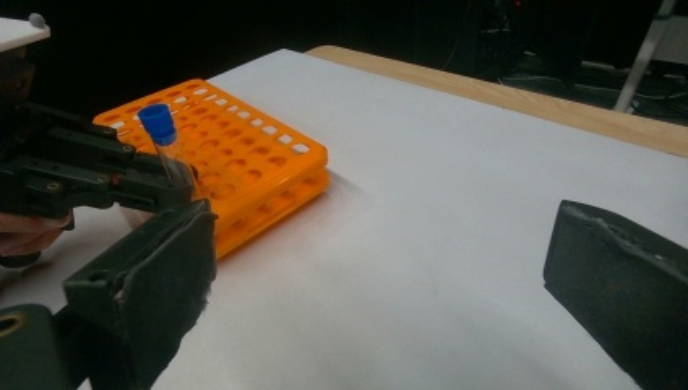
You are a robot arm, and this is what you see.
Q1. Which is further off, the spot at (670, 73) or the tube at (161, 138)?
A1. Farther: the spot at (670, 73)

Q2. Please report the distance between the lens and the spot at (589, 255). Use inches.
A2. About 2.9 in.

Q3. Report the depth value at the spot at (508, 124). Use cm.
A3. Around 36.1 cm.

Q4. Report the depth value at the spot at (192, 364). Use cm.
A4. Estimated at 20.2 cm.

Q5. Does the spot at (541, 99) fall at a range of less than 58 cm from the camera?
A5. yes

